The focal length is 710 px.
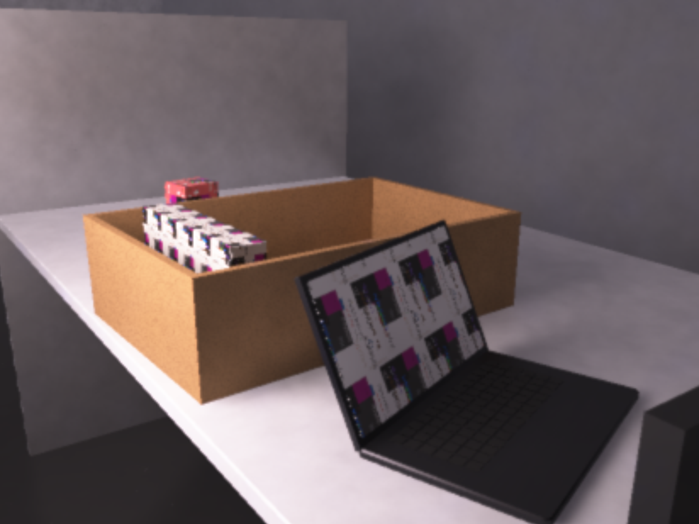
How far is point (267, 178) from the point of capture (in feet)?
7.52

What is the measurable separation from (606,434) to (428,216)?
650 millimetres

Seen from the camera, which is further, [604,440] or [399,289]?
[399,289]

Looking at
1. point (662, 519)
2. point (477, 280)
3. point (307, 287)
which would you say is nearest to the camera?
point (662, 519)

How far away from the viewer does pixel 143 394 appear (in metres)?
2.23

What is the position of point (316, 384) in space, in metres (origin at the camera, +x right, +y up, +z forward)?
(-0.045, -0.166, 0.961)

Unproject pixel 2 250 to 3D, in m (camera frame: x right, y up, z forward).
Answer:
(-0.909, 0.030, 1.904)

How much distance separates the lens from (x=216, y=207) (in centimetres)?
128.7

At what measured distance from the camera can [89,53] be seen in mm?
1906

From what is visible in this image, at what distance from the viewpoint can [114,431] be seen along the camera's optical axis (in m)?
2.21

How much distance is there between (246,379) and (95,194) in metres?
1.25

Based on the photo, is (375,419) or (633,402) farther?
(633,402)

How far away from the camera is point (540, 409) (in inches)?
34.12

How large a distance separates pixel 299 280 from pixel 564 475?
0.35 m

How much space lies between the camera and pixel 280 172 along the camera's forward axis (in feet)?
7.59

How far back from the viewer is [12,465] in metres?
2.03

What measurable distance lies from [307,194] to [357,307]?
0.60 metres
